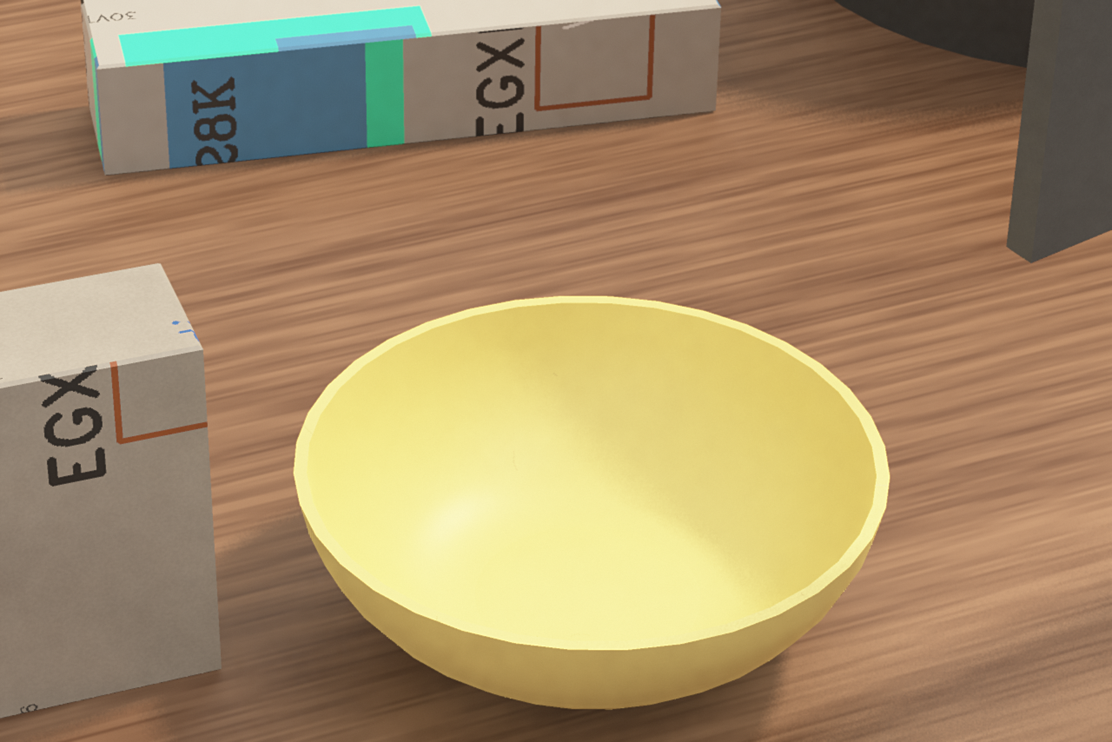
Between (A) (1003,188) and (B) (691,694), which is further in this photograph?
(A) (1003,188)

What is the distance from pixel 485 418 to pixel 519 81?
175mm

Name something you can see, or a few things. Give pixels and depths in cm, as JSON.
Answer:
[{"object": "bowl", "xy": [591, 496], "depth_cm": 78.7}]

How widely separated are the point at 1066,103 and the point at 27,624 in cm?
25.7

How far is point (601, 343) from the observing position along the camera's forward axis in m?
0.792

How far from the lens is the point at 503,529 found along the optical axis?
2.549 ft

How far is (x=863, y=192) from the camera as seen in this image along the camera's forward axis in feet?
3.015

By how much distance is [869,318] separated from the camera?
2.836 ft

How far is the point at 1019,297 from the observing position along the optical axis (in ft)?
2.869

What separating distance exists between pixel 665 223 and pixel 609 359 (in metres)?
0.118

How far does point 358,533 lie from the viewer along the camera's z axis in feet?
2.462

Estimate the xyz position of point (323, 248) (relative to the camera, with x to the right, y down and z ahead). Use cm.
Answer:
(-6.6, -3.5, 88.9)

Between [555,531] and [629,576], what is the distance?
2.5cm

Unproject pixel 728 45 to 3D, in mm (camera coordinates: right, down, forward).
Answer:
(54, -102, 990)

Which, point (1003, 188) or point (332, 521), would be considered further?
point (1003, 188)

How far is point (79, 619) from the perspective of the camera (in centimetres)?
71.4

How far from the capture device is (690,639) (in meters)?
0.681
